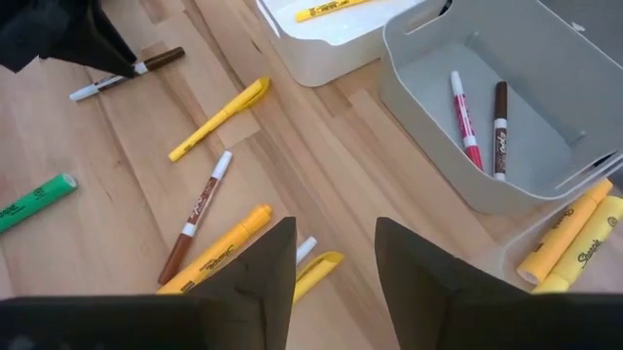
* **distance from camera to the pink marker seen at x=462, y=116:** 316 millimetres
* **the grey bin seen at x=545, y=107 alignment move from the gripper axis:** right 225 millimetres, then up 11 millimetres
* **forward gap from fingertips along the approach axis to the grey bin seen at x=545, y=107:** 221 millimetres
